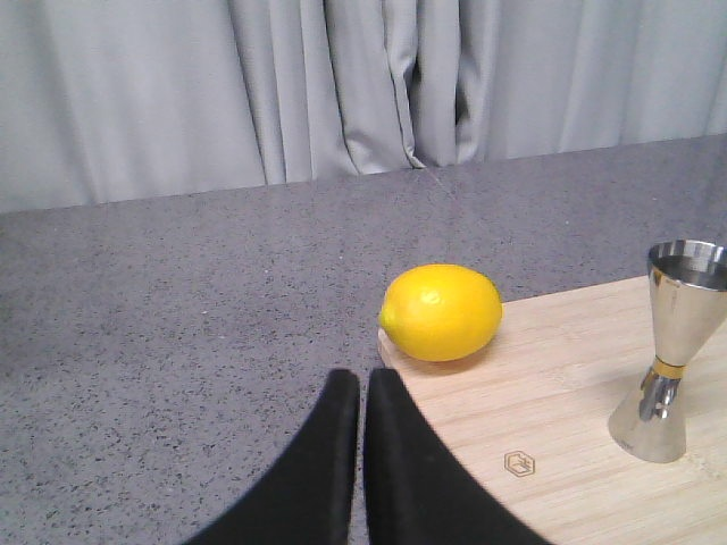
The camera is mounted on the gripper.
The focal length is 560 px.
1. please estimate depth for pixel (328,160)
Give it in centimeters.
69.3 cm
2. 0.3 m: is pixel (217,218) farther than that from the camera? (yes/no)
yes
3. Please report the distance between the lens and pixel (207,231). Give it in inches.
23.2 in
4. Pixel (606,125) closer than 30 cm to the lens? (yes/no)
no
